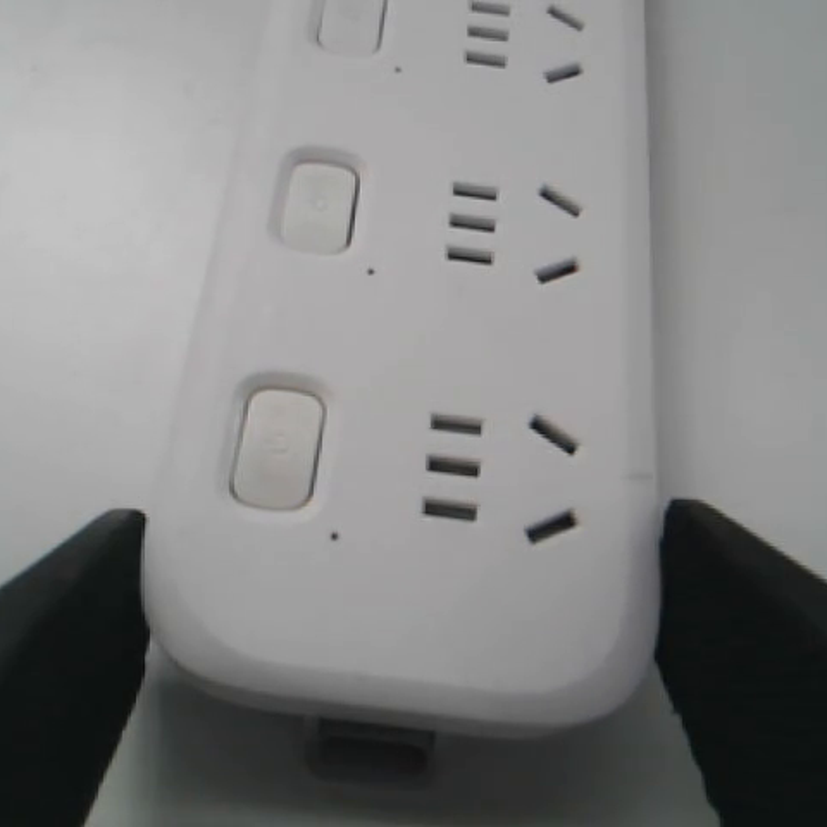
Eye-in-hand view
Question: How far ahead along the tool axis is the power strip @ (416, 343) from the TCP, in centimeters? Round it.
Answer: 2 centimeters or so.

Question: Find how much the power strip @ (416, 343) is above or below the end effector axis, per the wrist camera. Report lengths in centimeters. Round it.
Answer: Move 3 centimeters up.

